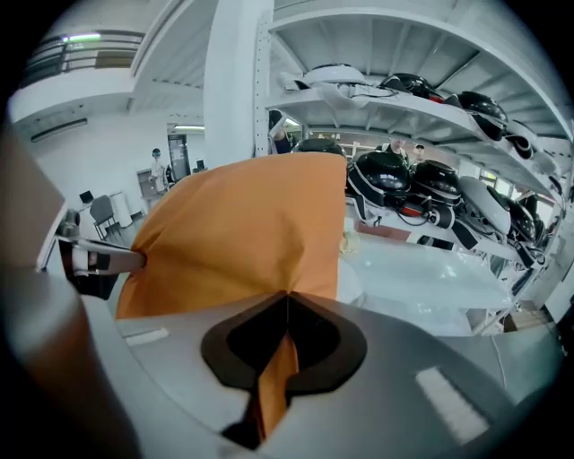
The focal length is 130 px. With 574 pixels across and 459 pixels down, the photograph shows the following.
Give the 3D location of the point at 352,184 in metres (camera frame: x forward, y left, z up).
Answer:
(0.535, -0.277, 0.181)

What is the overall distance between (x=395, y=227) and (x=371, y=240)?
23.66 inches

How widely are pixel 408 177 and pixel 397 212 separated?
219 mm

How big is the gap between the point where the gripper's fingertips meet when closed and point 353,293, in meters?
0.49

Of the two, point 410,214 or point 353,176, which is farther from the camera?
point 353,176

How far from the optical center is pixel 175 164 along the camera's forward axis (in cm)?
395.5

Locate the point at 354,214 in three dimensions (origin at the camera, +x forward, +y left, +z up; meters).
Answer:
(0.472, -0.246, 0.044)

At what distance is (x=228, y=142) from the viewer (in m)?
0.48

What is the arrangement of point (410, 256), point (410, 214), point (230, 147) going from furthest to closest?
point (410, 256)
point (230, 147)
point (410, 214)

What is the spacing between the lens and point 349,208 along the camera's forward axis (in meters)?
0.48

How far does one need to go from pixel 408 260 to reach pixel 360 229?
47.0 centimetres

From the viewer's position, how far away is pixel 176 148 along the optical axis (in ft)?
12.28

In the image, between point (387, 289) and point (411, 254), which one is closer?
point (387, 289)

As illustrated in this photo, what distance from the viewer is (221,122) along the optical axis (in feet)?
1.48

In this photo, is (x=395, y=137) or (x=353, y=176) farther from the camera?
(x=395, y=137)

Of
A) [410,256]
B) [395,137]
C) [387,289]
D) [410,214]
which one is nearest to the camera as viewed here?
[410,214]

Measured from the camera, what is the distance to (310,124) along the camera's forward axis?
830 mm

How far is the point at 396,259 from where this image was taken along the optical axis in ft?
2.47

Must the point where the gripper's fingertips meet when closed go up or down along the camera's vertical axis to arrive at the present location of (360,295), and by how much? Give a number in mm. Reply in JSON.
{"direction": "down", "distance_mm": 224}

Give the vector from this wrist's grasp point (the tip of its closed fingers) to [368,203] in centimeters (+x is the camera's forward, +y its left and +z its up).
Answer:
(37.2, -31.7, 14.1)

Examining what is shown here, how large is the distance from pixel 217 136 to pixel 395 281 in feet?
3.73

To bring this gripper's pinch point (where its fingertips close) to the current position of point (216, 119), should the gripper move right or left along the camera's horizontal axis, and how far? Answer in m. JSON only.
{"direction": "left", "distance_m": 0.299}

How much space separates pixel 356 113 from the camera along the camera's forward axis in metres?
0.50

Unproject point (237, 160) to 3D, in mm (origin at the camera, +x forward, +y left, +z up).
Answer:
(510, 211, 276)

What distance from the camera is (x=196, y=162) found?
14.870 feet

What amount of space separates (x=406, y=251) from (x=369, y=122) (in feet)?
3.02

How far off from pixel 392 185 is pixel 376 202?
3.95 inches
